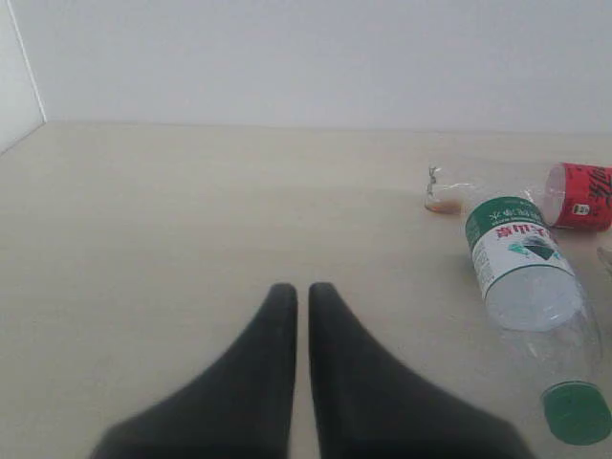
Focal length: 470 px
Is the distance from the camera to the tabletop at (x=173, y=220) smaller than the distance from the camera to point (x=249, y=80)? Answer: Yes.
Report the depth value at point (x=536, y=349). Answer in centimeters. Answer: 34.1 centimeters.
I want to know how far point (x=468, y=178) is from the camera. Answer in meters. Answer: 0.496 meters.
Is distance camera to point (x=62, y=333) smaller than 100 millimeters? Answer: No.
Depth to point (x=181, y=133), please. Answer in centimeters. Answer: 66.7 centimeters.
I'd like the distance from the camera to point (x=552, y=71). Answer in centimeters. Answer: 60.6 centimeters.
